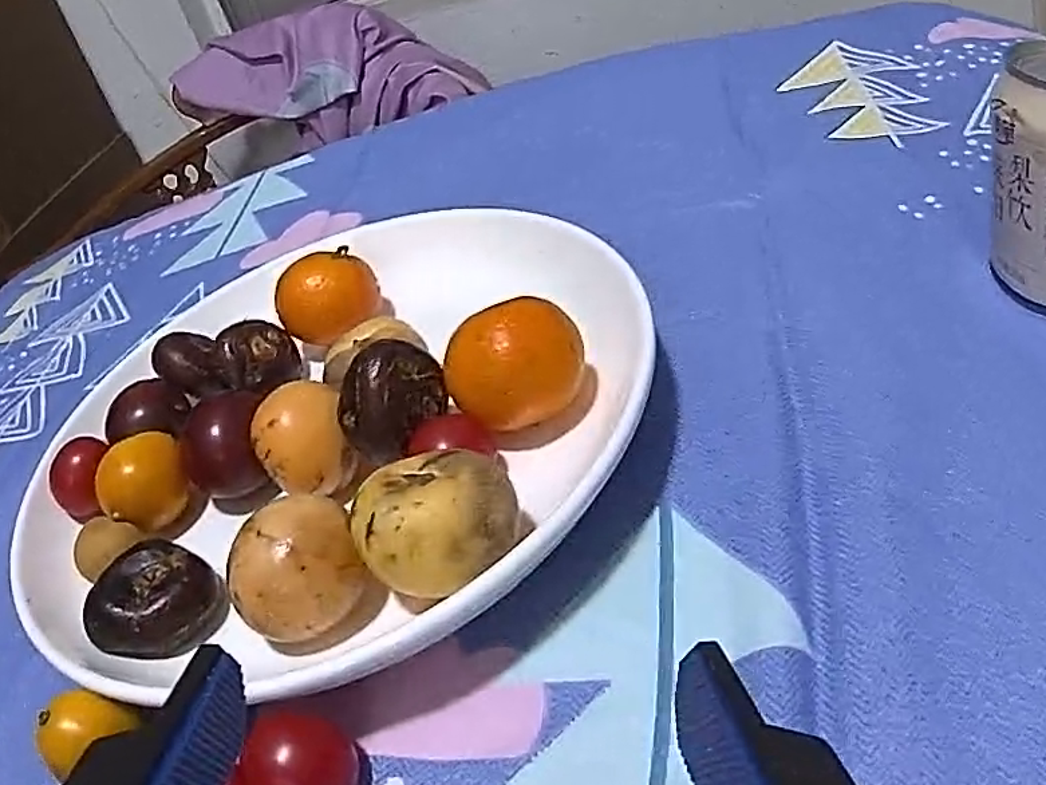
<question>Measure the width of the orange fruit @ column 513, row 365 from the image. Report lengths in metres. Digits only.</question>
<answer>0.046</answer>
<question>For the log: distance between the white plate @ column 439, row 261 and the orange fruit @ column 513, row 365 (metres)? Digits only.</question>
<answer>0.128</answer>
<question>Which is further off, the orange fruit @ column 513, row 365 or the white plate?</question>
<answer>white plate</answer>
